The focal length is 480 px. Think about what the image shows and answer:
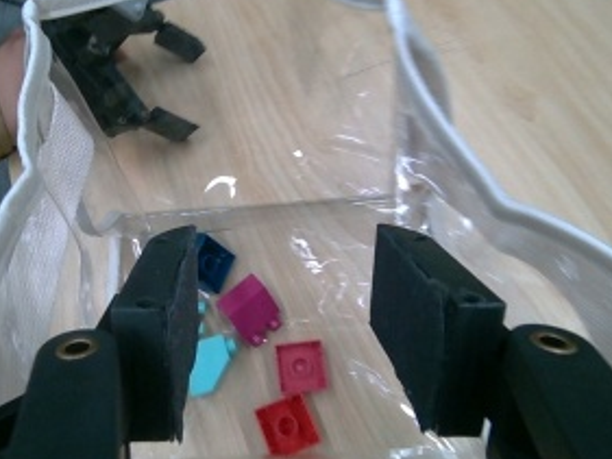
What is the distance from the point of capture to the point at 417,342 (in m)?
0.084

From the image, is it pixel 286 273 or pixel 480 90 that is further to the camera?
pixel 480 90

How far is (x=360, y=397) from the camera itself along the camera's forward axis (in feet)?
1.030

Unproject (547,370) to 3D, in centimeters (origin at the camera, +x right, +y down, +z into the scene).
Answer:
(3.1, 1.9, 6.6)

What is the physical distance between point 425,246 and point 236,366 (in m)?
0.250

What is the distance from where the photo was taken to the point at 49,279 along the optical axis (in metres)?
0.206

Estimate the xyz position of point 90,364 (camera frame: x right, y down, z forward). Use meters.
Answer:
(-0.029, 0.018, 0.060)

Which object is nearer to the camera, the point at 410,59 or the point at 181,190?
the point at 410,59

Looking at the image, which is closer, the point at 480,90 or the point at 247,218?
the point at 247,218

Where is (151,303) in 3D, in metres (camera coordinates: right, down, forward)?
(-0.024, 0.011, 0.070)

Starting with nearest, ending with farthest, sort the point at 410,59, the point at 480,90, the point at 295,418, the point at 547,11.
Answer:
the point at 410,59 → the point at 295,418 → the point at 480,90 → the point at 547,11

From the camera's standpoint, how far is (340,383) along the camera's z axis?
1.038 ft

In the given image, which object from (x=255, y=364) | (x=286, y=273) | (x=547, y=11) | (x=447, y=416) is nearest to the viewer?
(x=447, y=416)

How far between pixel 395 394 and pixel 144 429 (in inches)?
10.57

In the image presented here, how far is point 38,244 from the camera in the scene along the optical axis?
20.7 cm

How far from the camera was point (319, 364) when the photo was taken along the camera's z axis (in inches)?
12.18

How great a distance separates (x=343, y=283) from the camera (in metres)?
0.343

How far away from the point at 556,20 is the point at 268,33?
0.842 ft

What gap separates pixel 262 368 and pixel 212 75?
25.5 centimetres

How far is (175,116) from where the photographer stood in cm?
35.8

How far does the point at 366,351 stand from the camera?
1.069ft

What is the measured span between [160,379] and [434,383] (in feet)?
0.142
